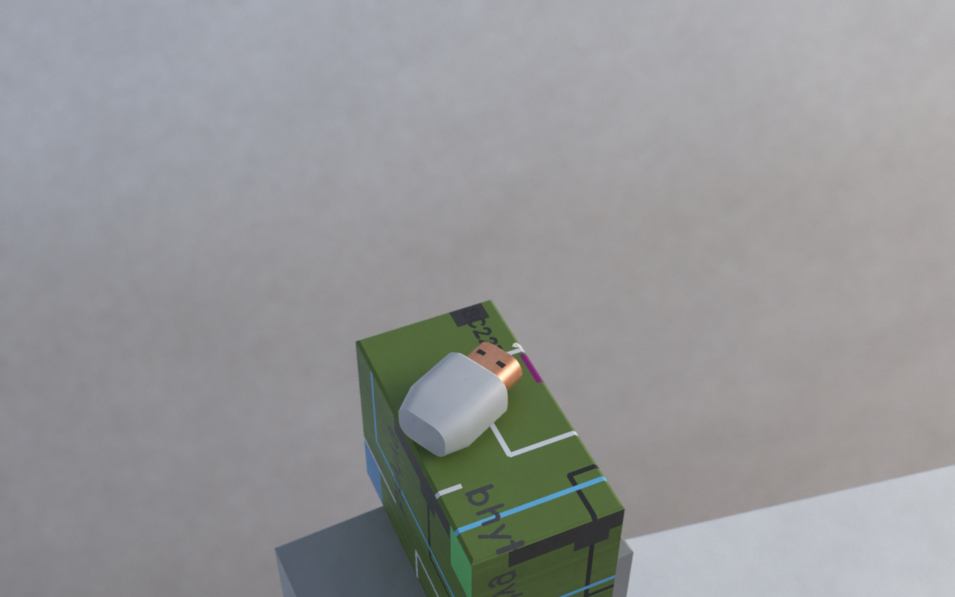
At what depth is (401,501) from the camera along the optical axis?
300 mm

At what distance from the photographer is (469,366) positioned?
274mm

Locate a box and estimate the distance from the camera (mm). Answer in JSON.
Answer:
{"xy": [490, 489], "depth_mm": 266}

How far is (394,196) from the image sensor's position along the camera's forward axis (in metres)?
0.659

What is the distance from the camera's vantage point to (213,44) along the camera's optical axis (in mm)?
570

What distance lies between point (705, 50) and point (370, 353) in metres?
0.404

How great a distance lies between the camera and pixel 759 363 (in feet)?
2.751

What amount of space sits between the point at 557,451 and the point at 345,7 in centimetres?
35.1

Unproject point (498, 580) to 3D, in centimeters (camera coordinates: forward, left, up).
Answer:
(26.2, -0.4, -5.7)

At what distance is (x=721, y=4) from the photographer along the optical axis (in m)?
0.629

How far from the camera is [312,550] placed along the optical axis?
31.5 cm

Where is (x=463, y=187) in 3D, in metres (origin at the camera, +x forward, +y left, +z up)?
(0.667, 0.007, 0.057)

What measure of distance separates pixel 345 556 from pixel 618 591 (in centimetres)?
7.0

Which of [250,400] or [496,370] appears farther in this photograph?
[250,400]

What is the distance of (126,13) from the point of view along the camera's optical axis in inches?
21.62

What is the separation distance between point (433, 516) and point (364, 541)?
5.0 centimetres

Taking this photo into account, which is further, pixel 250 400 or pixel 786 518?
pixel 250 400

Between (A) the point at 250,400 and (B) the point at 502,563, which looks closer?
(B) the point at 502,563
